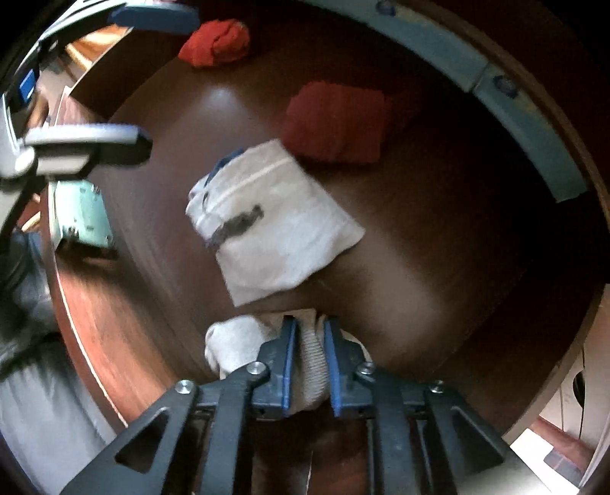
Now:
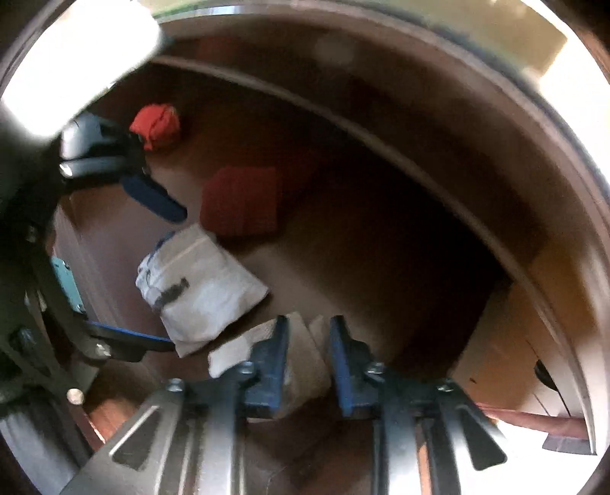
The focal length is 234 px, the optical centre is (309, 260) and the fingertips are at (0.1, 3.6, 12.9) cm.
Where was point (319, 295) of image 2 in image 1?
[412, 249]
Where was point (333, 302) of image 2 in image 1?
[425, 261]
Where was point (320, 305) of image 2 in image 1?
[411, 263]
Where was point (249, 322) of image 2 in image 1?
[329, 274]
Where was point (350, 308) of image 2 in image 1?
[442, 273]
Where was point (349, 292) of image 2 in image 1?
[444, 251]
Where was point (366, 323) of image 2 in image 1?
[450, 298]
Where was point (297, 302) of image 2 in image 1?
[385, 255]
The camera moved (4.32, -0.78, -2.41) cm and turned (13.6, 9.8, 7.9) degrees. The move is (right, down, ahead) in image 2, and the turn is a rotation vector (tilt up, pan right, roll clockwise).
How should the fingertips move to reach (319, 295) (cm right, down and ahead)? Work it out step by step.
Match in image 1: (412, 249)
Lens distortion: too large to triangulate
Depth ≈ 17.4 cm
Right of the camera = (x − centre x) × depth ÷ focal length = (319 − 309) × 17.4 ÷ 234 = 0.7 cm
Down from the camera = (y − centre y) × depth ÷ focal length = (295 − 260) × 17.4 ÷ 234 = 2.6 cm
From the fingertips = (right, down, depth) − fingertips = (0.7, 2.6, 17.4) − (0.1, 3.6, 12.9) = (0.6, -1.0, 4.5) cm
Is that point where the fingertips would close? no
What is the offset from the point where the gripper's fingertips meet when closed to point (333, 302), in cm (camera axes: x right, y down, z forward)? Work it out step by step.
Match in image 1: (425, 261)
Lens distortion: too large to triangulate
Depth ≈ 17.4 cm
Right of the camera = (x − centre x) × depth ÷ focal length = (333 − 309) × 17.4 ÷ 234 = 1.8 cm
Down from the camera = (y − centre y) × depth ÷ focal length = (302 − 260) × 17.4 ÷ 234 = 3.1 cm
From the fingertips = (right, down, depth) − fingertips = (1.8, 3.1, 17.4) − (0.1, 3.6, 12.9) = (1.7, -0.5, 4.5) cm
Is that point where the fingertips would close? no
